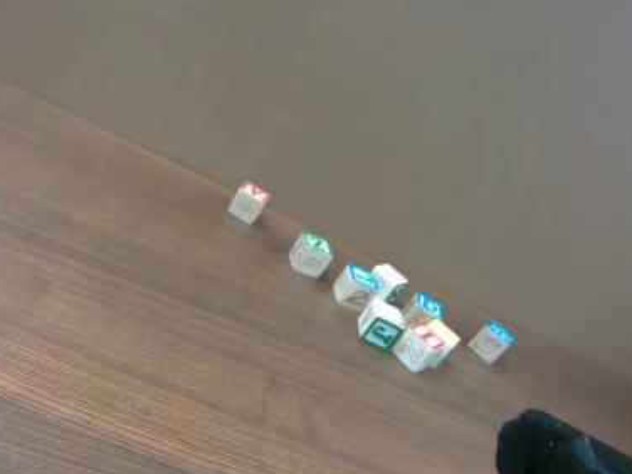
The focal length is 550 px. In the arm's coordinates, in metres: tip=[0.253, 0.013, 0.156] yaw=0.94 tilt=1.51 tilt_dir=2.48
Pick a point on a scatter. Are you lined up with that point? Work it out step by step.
Scatter: pixel (384, 305)
Spot straight below the gripper: below the picture
Gap right in the picture: about 0.208 m
Gap up in the picture: about 0.341 m
Picture right, in the arm's axes = (cos(yaw), sin(yaw)) = (cos(0.94), sin(0.94)) = (0.590, 0.808)
Picture up, in the arm's axes = (-sin(yaw), cos(yaw)) = (-0.808, 0.590)
Move = gap right * picture right + gap up * picture up = 0.208 * (0.590, 0.808) + 0.341 * (-0.808, 0.590) = (-0.153, 0.369) m
New position = tip + move = (0.253, 0.013) + (-0.153, 0.369) = (0.100, 0.382) m
Length of the move = sqrt((-0.153)^2 + 0.369^2) = 0.399 m
Lined up (within 0.02 m)? 0.399 >= 0.02, so no
